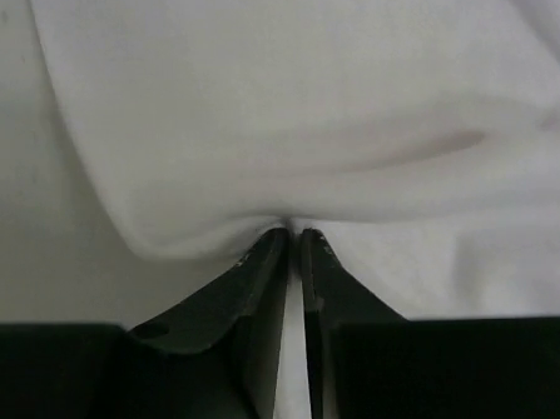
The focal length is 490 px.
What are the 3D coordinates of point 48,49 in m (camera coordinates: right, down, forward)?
(-0.061, -0.043, 0.130)

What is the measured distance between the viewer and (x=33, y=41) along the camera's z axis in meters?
0.129

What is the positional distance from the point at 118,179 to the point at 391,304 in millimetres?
100

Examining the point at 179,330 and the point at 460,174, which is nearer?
the point at 179,330

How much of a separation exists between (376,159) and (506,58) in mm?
62

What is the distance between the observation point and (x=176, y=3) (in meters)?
0.135

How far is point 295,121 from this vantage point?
15.3cm

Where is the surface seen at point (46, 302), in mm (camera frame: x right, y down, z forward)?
(-65, 26, 141)

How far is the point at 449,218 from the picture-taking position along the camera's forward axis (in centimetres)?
17.3

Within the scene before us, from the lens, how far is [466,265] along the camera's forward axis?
17.9 centimetres

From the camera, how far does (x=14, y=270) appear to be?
0.452 feet

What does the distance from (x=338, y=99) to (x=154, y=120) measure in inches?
2.28

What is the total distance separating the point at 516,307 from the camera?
0.610ft

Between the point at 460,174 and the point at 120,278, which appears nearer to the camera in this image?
the point at 120,278

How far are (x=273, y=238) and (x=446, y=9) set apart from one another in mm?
100

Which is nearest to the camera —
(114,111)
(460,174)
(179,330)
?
(179,330)

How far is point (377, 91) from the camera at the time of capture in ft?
0.522

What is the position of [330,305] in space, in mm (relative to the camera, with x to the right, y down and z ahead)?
(9, 17, 86)

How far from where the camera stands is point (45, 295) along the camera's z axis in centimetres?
14.1

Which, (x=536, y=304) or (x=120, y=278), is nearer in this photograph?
(x=120, y=278)

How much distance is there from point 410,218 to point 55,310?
0.377 ft

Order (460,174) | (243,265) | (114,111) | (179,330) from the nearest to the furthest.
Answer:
(179,330) → (243,265) → (114,111) → (460,174)

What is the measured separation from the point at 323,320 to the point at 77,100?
95 millimetres
